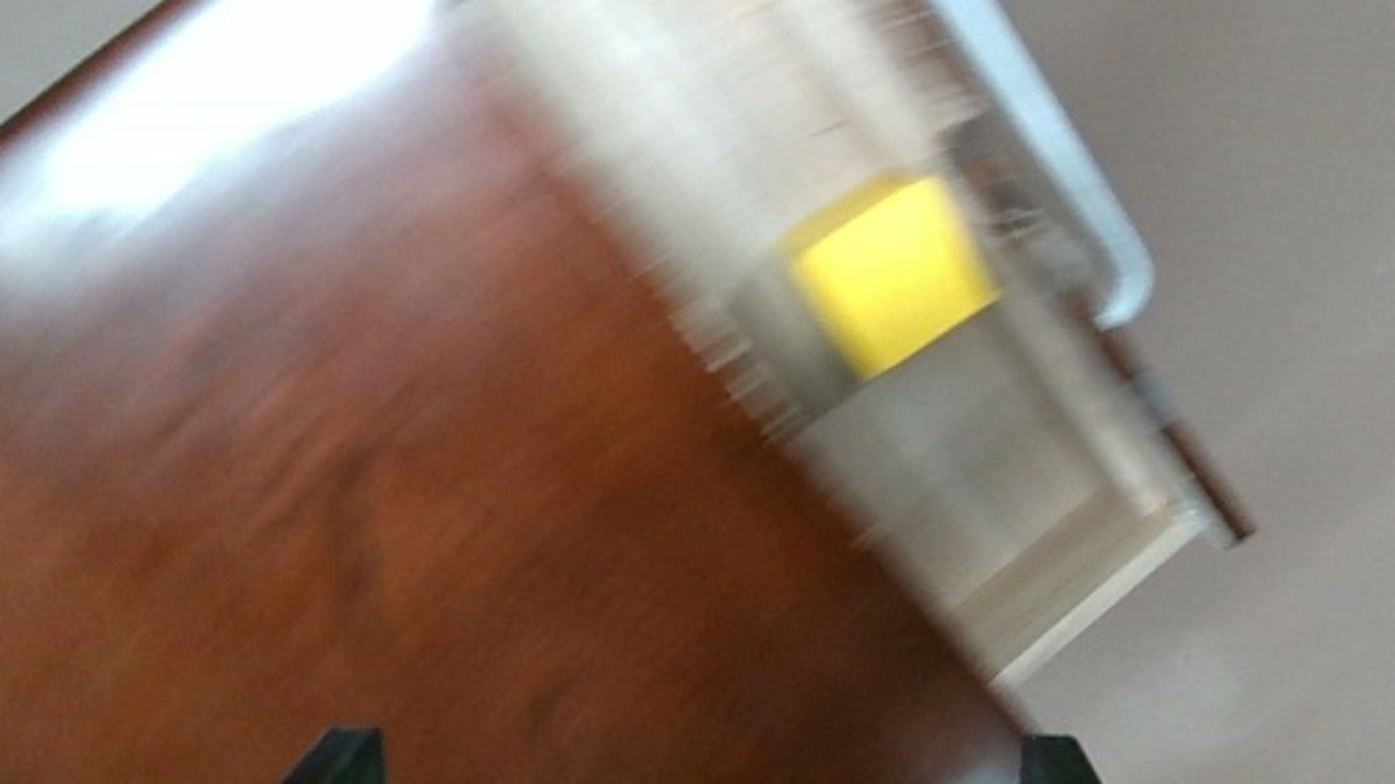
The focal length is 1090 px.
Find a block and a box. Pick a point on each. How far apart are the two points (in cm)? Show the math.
Block: pixel (891, 274), depth ≈ 35.8 cm
Box: pixel (378, 509), depth ≈ 29.6 cm
Offset across the image ≈ 16.3 cm
Depth offset = 35.8 - 29.6 = 6.2 cm
Total distance = sqrt(offset across the image^2 + depth offset^2) = sqrt(16.3^2 + 6.2^2) = 17.4 cm
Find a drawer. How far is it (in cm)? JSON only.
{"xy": [682, 6], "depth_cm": 37.2}
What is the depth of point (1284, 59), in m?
0.552
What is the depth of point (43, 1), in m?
0.437
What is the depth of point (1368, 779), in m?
0.660
